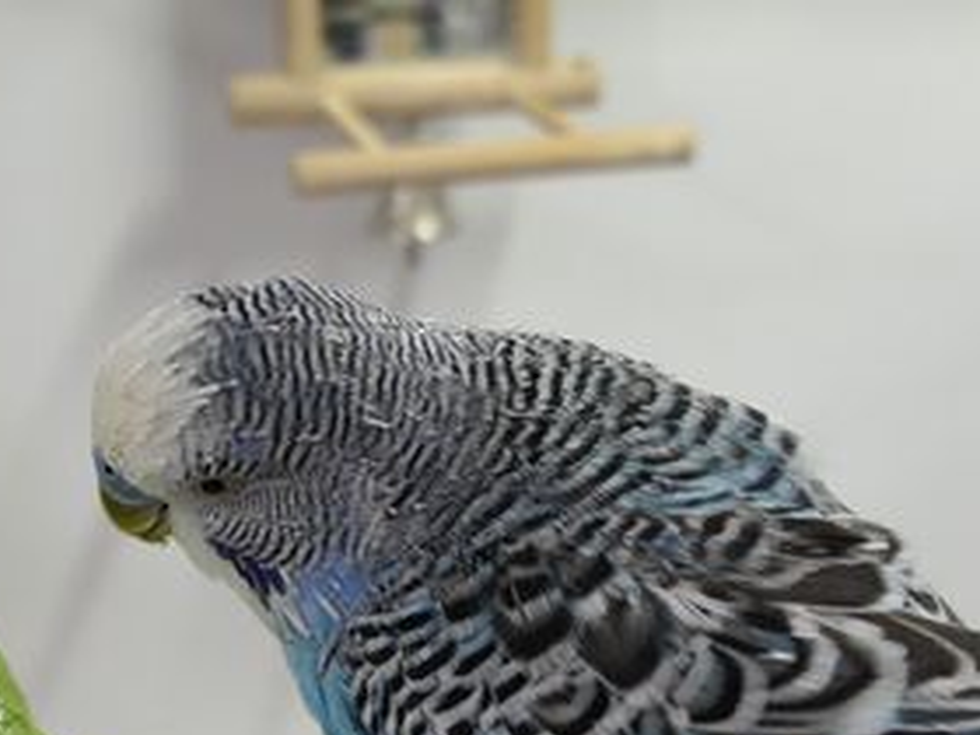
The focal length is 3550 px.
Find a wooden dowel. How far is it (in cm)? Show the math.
Position in the image: (488, 159)
Edge pixels: (292, 173), (691, 141)
Span in the image = √((691 − 292)² + (173 − 141)²) = 400 px
Actual span ≈ 9.5 cm
Distance = focal length × actual span ÷ span in the image = 3550 × 9.5 ÷ 400 = 84.3 cm
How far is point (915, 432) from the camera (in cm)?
100.0
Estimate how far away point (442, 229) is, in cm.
94.8
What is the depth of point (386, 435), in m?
0.556
